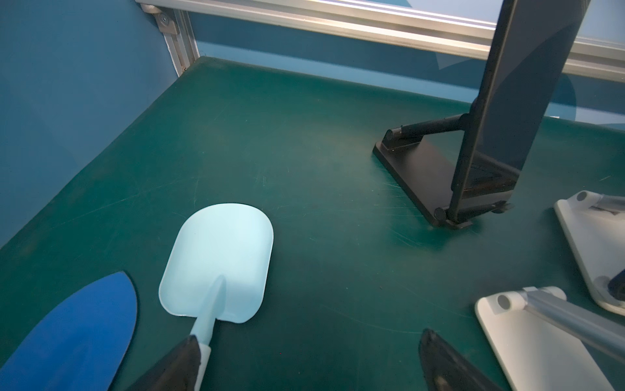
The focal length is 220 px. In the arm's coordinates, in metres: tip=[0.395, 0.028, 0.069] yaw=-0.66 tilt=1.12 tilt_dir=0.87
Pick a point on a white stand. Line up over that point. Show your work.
White stand: at (545, 360)
Going straight down, the gripper lands at: (298, 360)
Error right in the picture ≈ 0.161 m
Error up in the picture ≈ -0.002 m
Picture right, in the arm's axes = (cos(yaw), sin(yaw)) = (cos(-0.66), sin(-0.66)) = (0.790, -0.613)
Picture up, in the arm's axes = (-sin(yaw), cos(yaw)) = (0.613, 0.790)
Move = error right * picture right + error up * picture up = 0.161 * (0.790, -0.613) + (-0.002) * (0.613, 0.790) = (0.126, -0.100) m
New position = tip + move = (0.395, 0.028) + (0.126, -0.100) = (0.521, -0.072) m
Distance to move = sqrt(0.126^2 + (-0.100)^2) = 0.161 m
Lined up before moving (within 0.02 m)? 0.161 >= 0.02, so no
